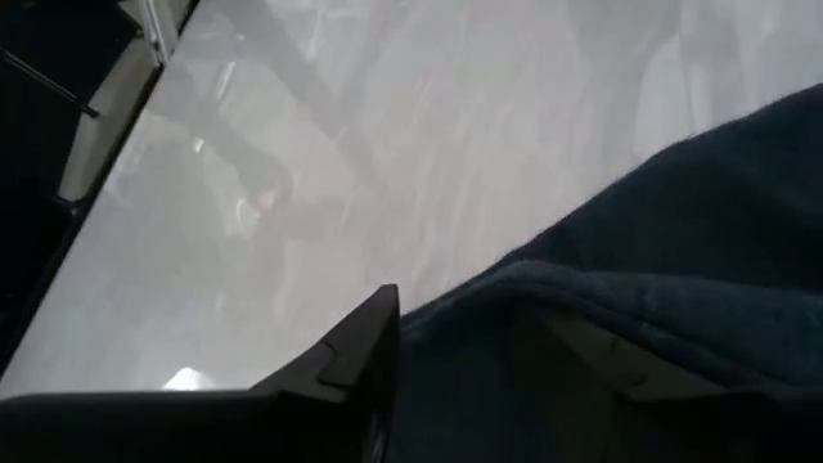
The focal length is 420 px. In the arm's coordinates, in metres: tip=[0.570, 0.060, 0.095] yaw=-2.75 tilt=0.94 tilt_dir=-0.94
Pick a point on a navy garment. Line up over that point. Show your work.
Navy garment: pixel (682, 261)
Where the gripper would land: (497, 372)
Error right in the image ≈ 0.074 m
Error up in the image ≈ 0.031 m
Image right, in the arm's axes = (cos(yaw), sin(yaw)) = (cos(-2.75), sin(-2.75)) = (-0.924, -0.382)
Image up, in the arm's axes = (-sin(yaw), cos(yaw)) = (0.382, -0.924)
Move = error right × image right + error up × image up = 0.074 × (-0.924, -0.382) + 0.031 × (0.382, -0.924) = (-0.057, -0.057) m
Target = tip + move = (0.570, 0.060) + (-0.057, -0.057) = (0.513, 0.003) m
Distance to move = √((-0.057)² + (-0.057)²) = 0.081 m
Lined up already (within 0.02 m)? 0.081 ≥ 0.02, so no
